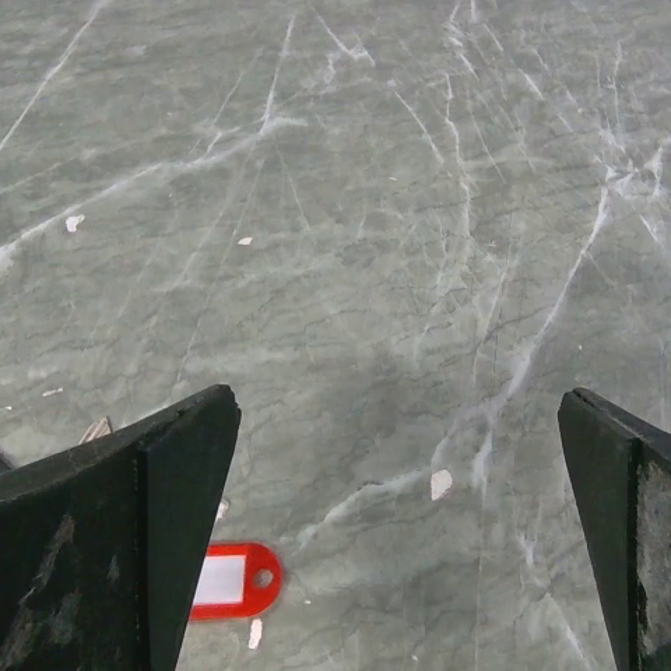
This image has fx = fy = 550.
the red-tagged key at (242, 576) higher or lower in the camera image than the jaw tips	lower
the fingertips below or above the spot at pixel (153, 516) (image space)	above
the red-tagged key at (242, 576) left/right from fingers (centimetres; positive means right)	-5
